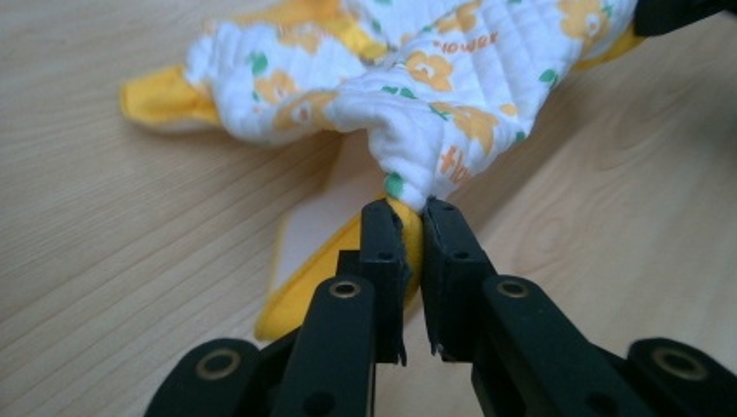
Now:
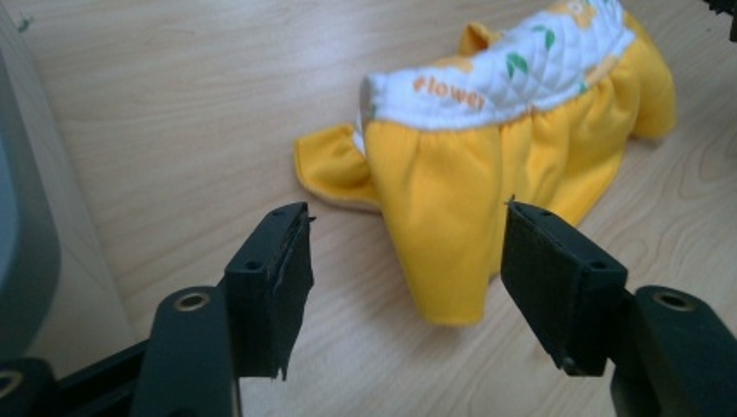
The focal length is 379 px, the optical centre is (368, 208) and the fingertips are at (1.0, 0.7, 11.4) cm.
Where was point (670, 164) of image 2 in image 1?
[586, 137]
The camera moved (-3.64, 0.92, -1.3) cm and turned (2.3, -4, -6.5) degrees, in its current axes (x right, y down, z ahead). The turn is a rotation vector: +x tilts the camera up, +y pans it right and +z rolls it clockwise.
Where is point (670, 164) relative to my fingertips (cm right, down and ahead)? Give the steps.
Match in image 1: (586, 137)
Lens distortion: small
Without the rotation = (586, 137) rotated by (-2.3, 4, 6.5) degrees = (628, 177)
Disparity in x = 628 - 670 = -42 px
Pixels from centre = 628 - 368 = 260 px
Depth = (focal length * move right - pixels from centre * move ahead) / disparity = (379 * (-3.64) - 260 * (-1.3)) / (-42) = (-1379.56 - (-338)) / (-42) = -1041.56 / (-42) = 24.8 cm
Right of the camera ~ 20.0 cm
Down from the camera ~ -3.0 cm
Offset = (right, down, depth) - fingertips = (20.0, -3.0, 24.8) - (1.0, 0.7, 11.4) = (19.0, -3.7, 13.4) cm
Between the fingers? no
